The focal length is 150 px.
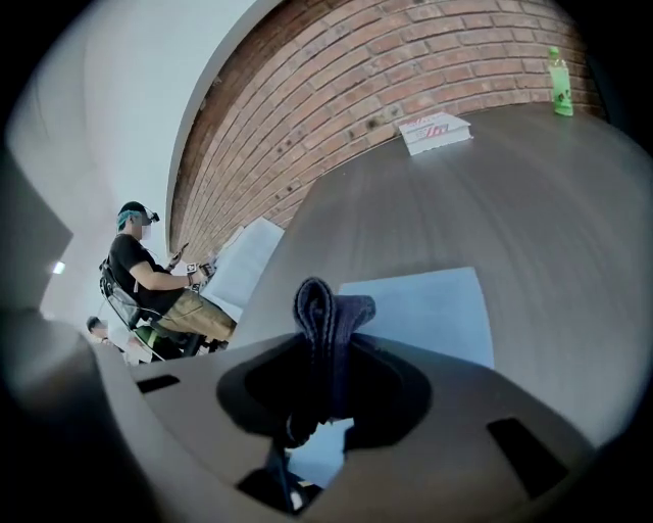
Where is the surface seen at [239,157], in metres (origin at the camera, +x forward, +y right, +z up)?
(0.678, -0.456, 0.540)

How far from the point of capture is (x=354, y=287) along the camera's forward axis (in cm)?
19.3

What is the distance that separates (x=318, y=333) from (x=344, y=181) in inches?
18.45

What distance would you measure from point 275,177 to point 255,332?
29.43 inches

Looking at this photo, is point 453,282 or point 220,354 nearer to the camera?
point 220,354

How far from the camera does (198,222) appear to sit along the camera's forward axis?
1.283 metres

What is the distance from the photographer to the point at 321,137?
533 millimetres

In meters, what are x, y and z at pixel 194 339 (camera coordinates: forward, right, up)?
(1.384, -1.551, -0.972)

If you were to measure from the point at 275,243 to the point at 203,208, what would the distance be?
0.799 m

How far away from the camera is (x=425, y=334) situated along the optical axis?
110mm

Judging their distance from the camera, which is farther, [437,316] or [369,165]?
[369,165]

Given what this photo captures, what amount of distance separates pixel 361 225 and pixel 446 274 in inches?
6.59

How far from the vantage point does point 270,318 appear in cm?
25.9

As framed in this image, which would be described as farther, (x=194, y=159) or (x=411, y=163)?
(x=194, y=159)

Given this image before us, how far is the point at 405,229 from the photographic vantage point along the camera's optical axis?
20.1 centimetres

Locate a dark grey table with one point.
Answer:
(531, 193)

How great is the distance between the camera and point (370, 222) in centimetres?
25.7

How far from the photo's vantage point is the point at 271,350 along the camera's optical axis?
0.073 metres
